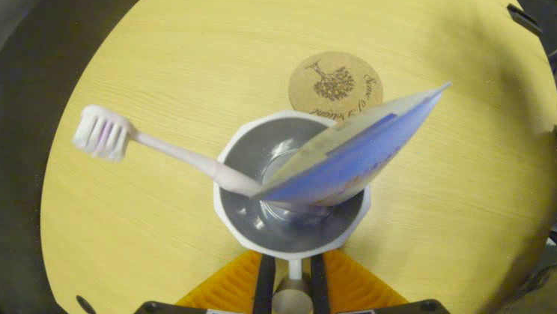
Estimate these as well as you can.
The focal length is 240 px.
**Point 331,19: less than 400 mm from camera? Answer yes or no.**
yes

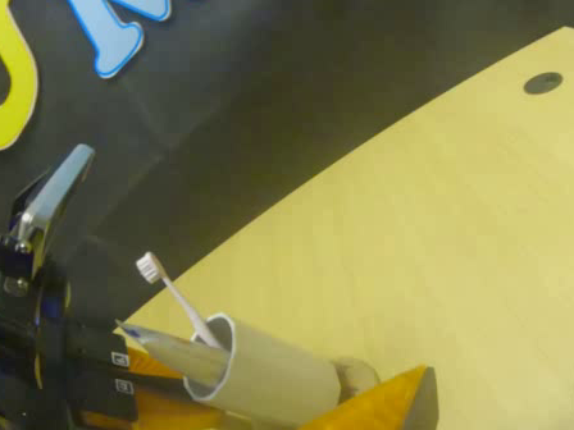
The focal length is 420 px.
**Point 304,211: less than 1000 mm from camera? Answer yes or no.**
yes

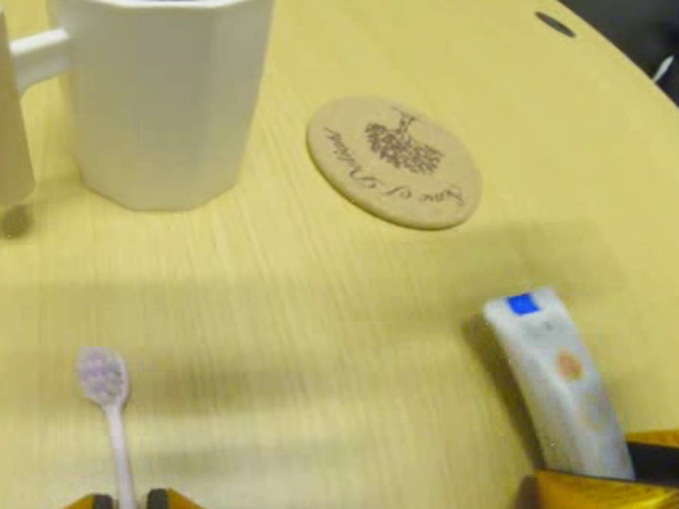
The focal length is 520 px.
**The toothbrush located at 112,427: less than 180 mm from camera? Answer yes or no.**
yes

